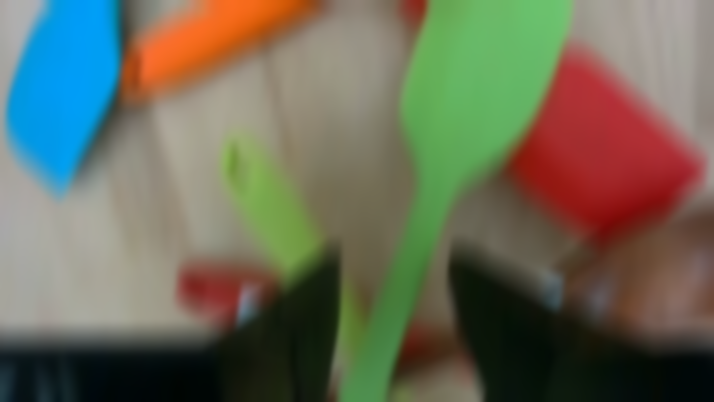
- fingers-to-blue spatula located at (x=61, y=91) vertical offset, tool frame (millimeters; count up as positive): 49
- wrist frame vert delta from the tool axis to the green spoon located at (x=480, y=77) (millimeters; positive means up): 54
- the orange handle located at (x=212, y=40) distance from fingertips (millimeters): 99
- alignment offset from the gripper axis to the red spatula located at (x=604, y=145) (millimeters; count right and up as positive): 68, 33
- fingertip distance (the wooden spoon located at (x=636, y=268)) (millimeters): 76
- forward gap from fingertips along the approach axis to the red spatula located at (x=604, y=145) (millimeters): 19
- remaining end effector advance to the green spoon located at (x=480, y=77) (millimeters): 13
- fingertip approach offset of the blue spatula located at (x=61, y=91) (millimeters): 43
